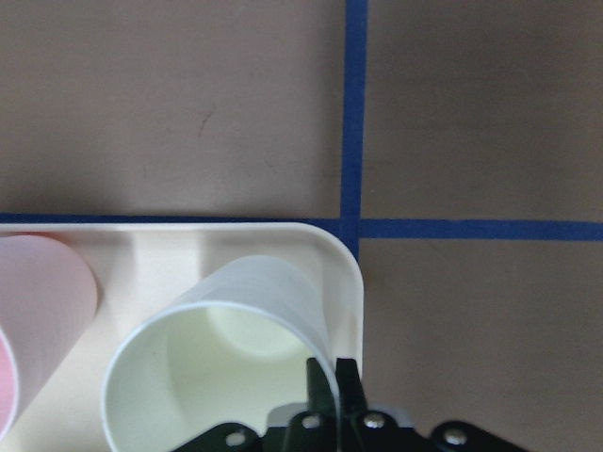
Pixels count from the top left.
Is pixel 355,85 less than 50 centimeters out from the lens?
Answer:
yes
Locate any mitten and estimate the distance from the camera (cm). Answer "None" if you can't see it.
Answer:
None
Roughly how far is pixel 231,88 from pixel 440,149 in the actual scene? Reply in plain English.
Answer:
Measured point to point, pixel 231,88 and pixel 440,149 are 10.3 centimeters apart.
